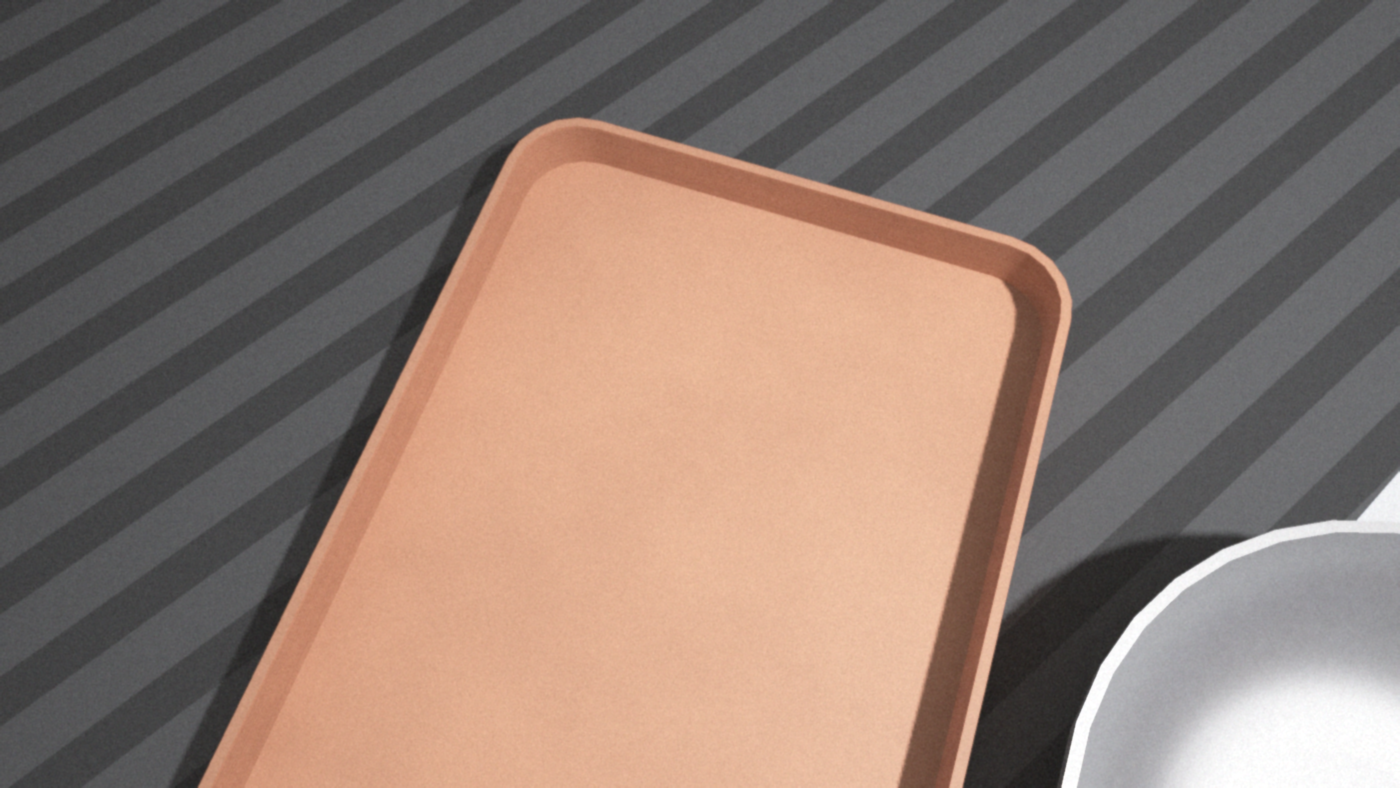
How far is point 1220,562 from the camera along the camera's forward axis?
267 mm

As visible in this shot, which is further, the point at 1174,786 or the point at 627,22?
the point at 627,22

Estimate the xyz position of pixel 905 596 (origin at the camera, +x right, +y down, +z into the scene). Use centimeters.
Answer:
(6.0, 5.9, 31.1)

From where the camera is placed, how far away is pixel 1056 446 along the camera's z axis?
0.332 metres

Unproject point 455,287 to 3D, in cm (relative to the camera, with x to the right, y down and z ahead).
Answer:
(-7.6, -3.3, 32.9)

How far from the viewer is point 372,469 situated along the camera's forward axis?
310mm

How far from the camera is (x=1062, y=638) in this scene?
30.9cm

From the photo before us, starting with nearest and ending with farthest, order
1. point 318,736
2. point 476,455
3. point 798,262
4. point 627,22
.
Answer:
point 318,736 → point 476,455 → point 798,262 → point 627,22

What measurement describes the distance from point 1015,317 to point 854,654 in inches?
4.83

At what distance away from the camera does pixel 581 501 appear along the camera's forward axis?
0.323 m

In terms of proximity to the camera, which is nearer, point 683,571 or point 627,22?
point 683,571

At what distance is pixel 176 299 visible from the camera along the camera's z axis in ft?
1.161

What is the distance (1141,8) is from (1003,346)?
157mm

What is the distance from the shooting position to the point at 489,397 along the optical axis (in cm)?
33.6

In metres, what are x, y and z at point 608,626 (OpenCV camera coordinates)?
(-0.027, 0.068, 0.308)

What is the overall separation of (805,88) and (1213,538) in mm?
205

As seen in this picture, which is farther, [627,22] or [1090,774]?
[627,22]

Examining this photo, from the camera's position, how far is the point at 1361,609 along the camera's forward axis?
0.291 m

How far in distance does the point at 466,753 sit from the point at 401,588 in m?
0.052

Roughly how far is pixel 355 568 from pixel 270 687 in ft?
0.135

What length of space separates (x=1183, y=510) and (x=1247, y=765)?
0.243 feet

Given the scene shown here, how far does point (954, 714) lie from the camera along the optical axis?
29.5 cm

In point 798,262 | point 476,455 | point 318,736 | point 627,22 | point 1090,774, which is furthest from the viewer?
point 627,22
